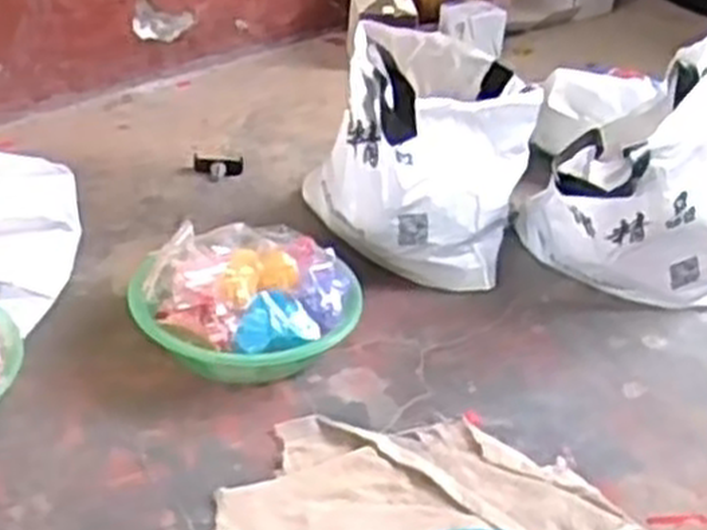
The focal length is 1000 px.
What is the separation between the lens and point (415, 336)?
3.805 ft

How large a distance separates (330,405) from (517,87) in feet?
1.902

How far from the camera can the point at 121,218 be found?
132.0 cm

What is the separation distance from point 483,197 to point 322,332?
0.354 m

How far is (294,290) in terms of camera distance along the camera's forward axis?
1.033 metres

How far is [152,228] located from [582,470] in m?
0.630

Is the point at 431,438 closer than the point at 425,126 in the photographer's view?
Yes

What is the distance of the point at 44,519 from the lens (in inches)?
34.36

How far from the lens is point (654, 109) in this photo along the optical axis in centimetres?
128.0

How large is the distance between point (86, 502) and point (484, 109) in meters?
0.762

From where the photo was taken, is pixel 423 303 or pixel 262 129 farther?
pixel 262 129

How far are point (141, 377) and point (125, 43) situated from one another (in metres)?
0.781

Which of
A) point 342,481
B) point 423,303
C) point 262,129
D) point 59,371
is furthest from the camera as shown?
point 262,129

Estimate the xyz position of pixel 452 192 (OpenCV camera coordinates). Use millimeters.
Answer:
(124, -90, 1253)

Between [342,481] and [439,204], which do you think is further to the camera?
[439,204]

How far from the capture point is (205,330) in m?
1.009

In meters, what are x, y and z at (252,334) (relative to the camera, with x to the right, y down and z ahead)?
(-0.100, 0.069, 0.999)

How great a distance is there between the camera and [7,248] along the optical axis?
1126mm

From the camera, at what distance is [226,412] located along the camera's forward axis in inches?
40.03

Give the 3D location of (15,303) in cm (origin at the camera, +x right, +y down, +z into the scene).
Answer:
(-37.0, 4.3, 111.0)

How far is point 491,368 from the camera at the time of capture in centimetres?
112.9

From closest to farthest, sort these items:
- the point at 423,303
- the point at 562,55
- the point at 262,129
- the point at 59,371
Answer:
the point at 59,371 < the point at 423,303 < the point at 262,129 < the point at 562,55

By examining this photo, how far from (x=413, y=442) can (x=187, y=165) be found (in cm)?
63.9
